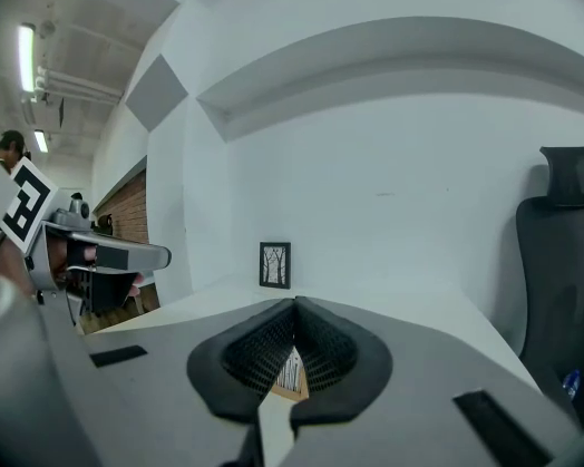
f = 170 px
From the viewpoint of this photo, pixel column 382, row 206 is 425 millimeters away.
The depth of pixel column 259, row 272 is 635 millimeters.
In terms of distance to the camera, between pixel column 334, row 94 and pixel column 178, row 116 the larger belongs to pixel column 178, row 116.
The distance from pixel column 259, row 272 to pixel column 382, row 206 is 483 millimeters.
